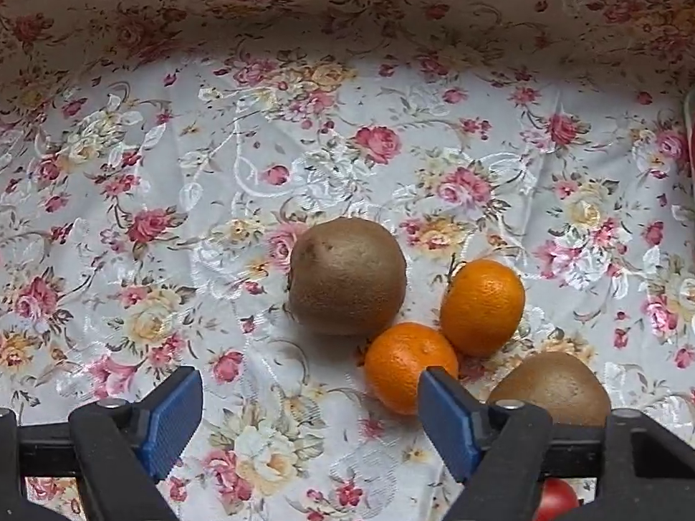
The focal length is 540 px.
(1) I need the width of the kiwi near (349, 266). [centimeters] Answer in JSON.
Solution: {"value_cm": 5.1}
(2) What's the distance to the kiwi near (349, 266) from the camera position? [centimeters] Answer in JSON.
Solution: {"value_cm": 22.2}
